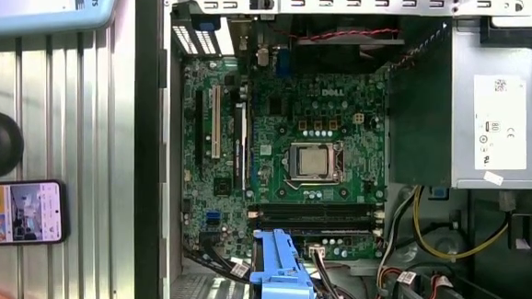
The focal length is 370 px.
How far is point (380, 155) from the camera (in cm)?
43.8
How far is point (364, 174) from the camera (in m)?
0.44
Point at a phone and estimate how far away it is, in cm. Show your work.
Pixel: (13, 212)
Opposite edges: (13, 182), (15, 244)
Size in the image = sqrt((15 - 13)^2 + (244 - 182)^2) = 62 px
Actual size: about 7.6 cm
Distance = focal length * actual size / size in the image = 370 * 7.6 / 62 = 45.4 cm
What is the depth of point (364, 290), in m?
0.45
